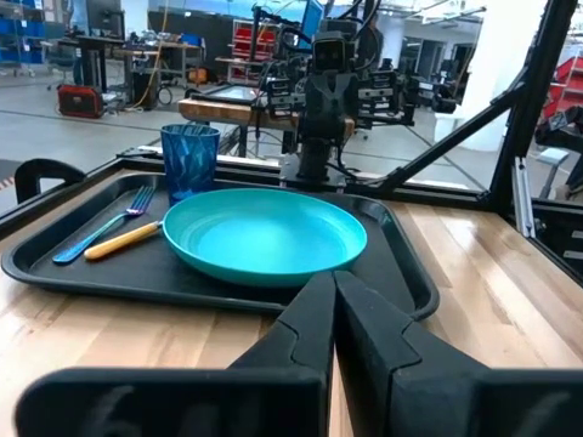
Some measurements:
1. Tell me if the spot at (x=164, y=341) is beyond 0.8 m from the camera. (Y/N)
N.
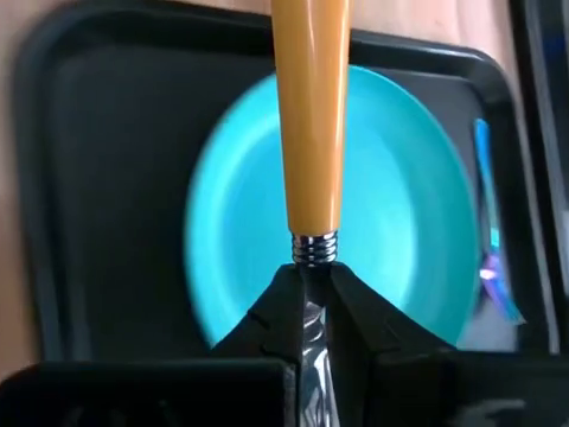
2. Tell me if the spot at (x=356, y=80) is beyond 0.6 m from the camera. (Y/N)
N.
